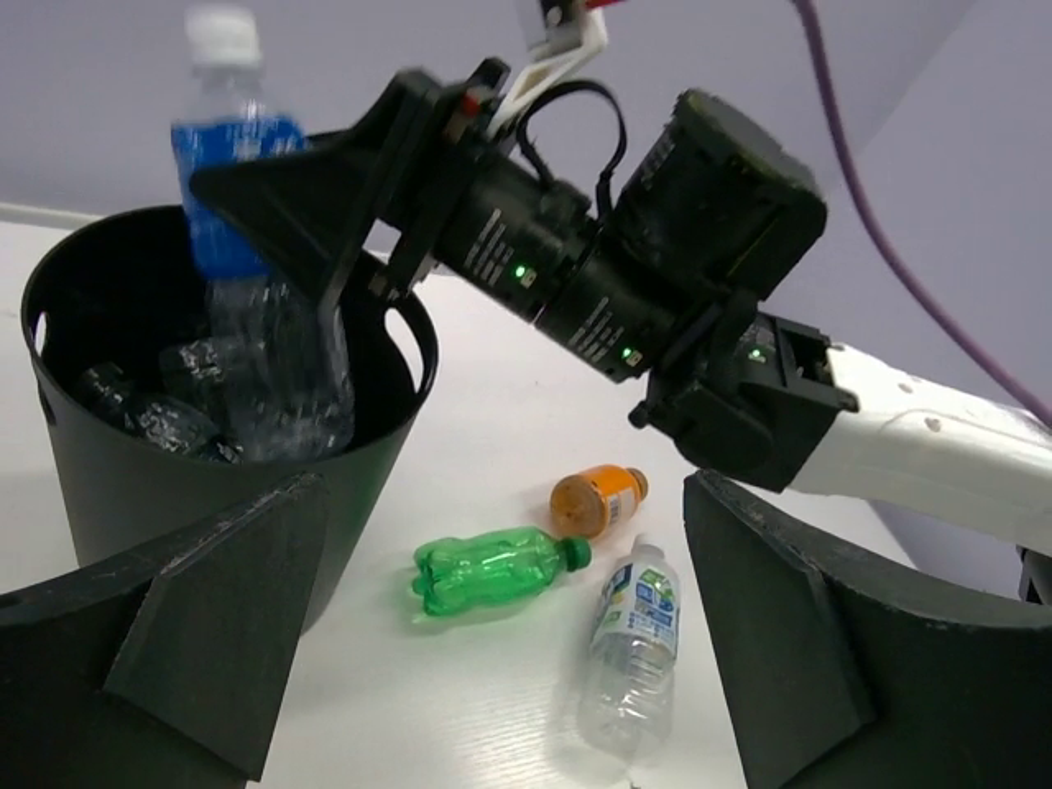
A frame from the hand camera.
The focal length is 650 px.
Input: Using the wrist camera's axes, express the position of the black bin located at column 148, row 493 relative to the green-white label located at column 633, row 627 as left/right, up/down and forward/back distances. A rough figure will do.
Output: 25 cm left, 14 cm up, 23 cm back.
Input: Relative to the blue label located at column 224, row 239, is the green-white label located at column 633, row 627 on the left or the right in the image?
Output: Right.
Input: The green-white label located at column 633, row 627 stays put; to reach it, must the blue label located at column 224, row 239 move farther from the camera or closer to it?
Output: Farther.
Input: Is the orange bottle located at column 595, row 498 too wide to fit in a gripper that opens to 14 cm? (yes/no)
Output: No.
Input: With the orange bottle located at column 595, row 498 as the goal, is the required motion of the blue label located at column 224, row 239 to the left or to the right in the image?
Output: Right.
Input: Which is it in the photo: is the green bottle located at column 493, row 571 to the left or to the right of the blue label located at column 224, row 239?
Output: Right.
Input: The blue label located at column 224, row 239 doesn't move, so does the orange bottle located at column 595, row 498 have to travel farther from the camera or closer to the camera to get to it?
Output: Closer.
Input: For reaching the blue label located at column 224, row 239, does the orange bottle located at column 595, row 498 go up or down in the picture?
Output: Up.
